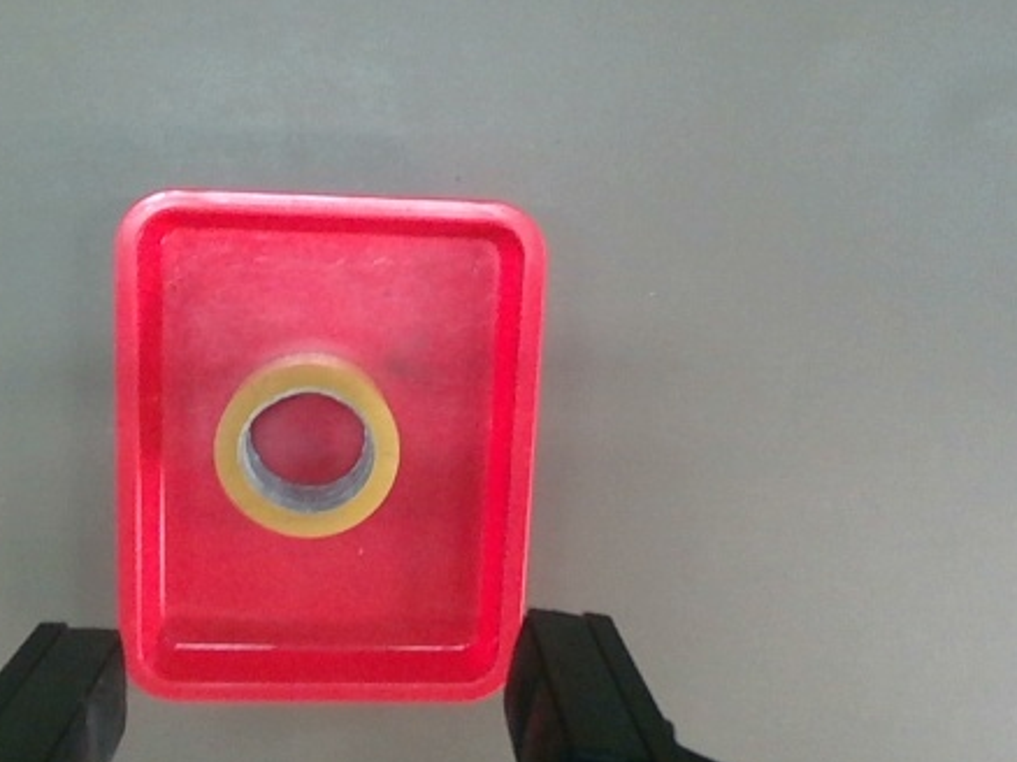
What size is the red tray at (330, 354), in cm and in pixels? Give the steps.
True size ~ 32.7 cm
Edges: (326, 697), (331, 197)
Apparent size = sqrt((331 - 326)**2 + (697 - 197)**2) = 500 px
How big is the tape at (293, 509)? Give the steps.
True size ~ 11.4 cm
Edges: (224, 489), (388, 407)
Apparent size = sqrt((388 - 224)**2 + (489 - 407)**2) = 183 px
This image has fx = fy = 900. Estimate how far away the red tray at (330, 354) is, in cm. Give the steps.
Distance = focal length * true size / apparent size = 900 * 32.7 / 500 = 58.9 cm
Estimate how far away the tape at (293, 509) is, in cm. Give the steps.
Distance = focal length * true size / apparent size = 900 * 11.4 / 183 = 56.1 cm
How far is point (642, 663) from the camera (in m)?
0.638
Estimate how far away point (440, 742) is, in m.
0.638
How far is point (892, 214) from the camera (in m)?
0.598
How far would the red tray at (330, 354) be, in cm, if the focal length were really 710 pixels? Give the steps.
Distance = focal length * true size / apparent size = 710 * 32.7 / 500 = 46.4 cm
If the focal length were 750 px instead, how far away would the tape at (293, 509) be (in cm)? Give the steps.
Distance = focal length * true size / apparent size = 750 * 11.4 / 183 = 46.7 cm
